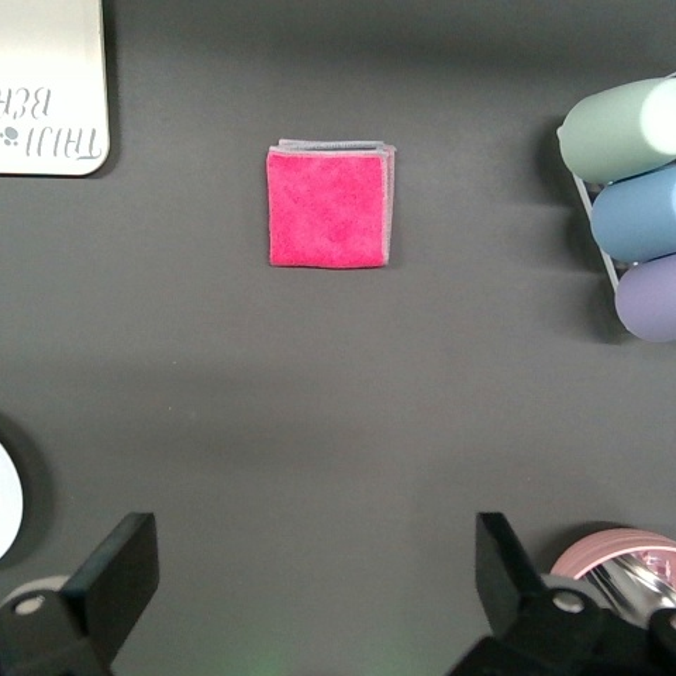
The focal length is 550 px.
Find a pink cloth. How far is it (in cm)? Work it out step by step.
Location: (330, 189)
Endpoints: (328, 268), (330, 142)
Apparent size = √((330 - 328)² + (268 - 142)²) = 126 px
Real size ≈ 12.3 cm
Depth = focal length · real size / apparent size = 550 · 12.3 / 126 = 53.7 cm
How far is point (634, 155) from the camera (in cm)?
42.2
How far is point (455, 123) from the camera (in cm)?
53.8
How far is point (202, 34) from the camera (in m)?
0.53
